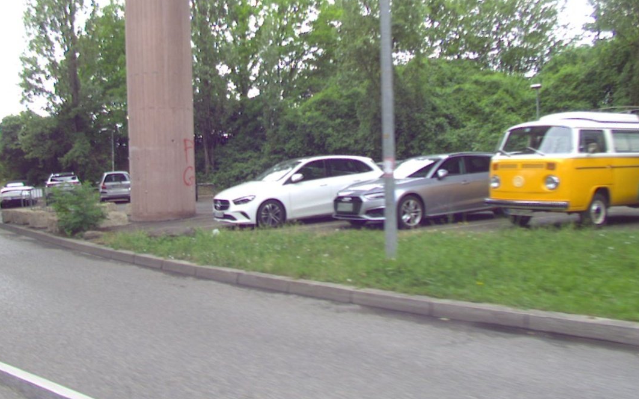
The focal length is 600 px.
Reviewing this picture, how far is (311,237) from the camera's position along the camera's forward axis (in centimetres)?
1102

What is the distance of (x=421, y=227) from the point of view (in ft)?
36.3

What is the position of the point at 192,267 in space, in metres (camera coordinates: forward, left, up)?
(9.92, 2.14, -1.12)

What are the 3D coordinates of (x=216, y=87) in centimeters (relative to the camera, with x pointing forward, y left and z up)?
(3848, 674, 710)

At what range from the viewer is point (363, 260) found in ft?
27.8

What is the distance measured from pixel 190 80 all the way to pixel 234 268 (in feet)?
32.7

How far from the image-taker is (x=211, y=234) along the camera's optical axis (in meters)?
11.3

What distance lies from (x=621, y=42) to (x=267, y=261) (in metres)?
25.6

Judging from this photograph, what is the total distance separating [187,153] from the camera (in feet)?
57.4

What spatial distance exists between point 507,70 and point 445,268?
36474 millimetres

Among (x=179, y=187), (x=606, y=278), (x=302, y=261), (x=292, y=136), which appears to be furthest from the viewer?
(x=292, y=136)

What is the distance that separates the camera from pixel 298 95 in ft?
122

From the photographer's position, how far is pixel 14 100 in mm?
39845

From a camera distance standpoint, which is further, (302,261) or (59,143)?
(59,143)

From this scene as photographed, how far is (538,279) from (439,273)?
111 centimetres

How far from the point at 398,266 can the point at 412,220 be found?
148 inches

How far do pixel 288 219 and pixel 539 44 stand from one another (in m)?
27.5

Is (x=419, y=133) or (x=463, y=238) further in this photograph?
(x=419, y=133)

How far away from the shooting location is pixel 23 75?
1505 inches

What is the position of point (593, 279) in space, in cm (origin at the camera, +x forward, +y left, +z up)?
(723, -302, -86)

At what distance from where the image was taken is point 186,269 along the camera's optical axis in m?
9.96

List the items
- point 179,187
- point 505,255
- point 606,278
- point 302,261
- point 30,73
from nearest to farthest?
point 606,278 < point 505,255 < point 302,261 < point 179,187 < point 30,73

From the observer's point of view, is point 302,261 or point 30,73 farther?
point 30,73
